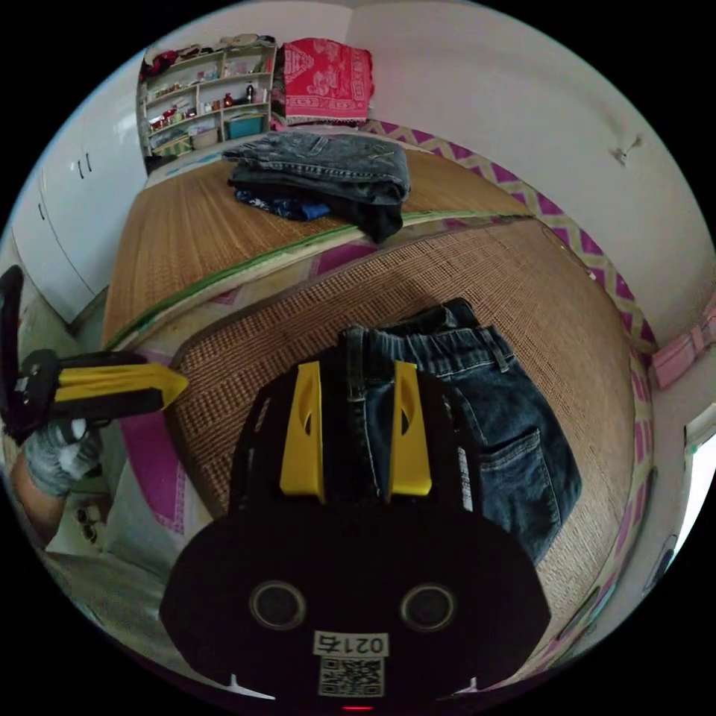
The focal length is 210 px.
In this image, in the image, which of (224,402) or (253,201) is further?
(253,201)

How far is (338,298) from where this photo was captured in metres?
0.337

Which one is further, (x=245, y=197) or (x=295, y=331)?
(x=245, y=197)

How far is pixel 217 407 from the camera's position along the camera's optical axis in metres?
0.233

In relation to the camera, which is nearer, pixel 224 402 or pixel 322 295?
pixel 224 402

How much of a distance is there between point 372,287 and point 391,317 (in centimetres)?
7.0

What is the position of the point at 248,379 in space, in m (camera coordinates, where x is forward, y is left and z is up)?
(0.256, 0.148, -0.020)

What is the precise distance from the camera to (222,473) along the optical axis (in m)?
0.201

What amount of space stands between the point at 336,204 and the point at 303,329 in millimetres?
335

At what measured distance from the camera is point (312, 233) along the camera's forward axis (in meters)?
0.398

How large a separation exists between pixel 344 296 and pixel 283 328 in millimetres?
114

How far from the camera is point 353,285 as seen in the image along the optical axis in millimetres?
357

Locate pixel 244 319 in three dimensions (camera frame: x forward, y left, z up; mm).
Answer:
(288, 176, 67)

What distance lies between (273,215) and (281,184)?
3.47 inches

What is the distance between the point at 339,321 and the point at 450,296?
0.245 m

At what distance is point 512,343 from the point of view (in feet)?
1.243

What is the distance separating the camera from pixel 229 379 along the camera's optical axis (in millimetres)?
250

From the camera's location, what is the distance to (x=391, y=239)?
448 mm

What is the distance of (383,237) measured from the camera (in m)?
0.421

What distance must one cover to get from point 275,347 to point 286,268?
0.171m

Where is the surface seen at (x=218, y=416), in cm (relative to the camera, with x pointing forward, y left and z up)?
(22.9, 18.1, -6.7)
